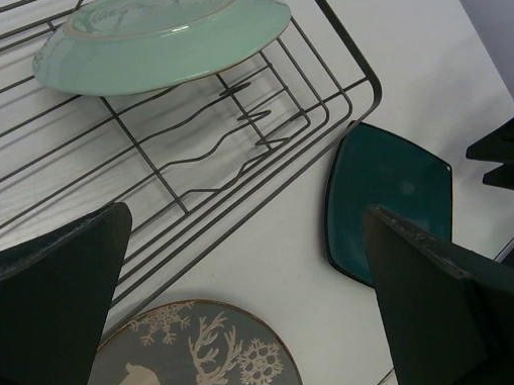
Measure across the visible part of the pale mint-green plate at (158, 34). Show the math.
Actual size ≈ 18.6 cm
Edge pixels: (33, 66), (284, 3)
Size in the image = √((284 - 33)² + (66 - 3)²) = 259 px
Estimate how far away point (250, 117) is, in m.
0.422
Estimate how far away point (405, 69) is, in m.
0.546
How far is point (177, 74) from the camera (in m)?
0.226
